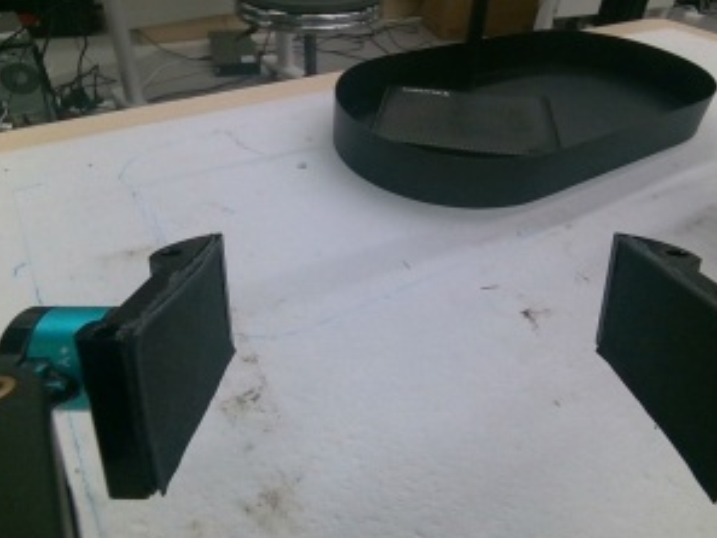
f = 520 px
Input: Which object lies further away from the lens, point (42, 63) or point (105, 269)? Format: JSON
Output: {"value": "point (42, 63)"}
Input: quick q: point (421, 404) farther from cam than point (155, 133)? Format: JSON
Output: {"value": false}
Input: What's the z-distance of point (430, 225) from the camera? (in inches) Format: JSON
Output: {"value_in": 10}
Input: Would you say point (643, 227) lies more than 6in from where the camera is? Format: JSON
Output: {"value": true}
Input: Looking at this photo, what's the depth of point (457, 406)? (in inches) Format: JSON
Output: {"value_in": 7}
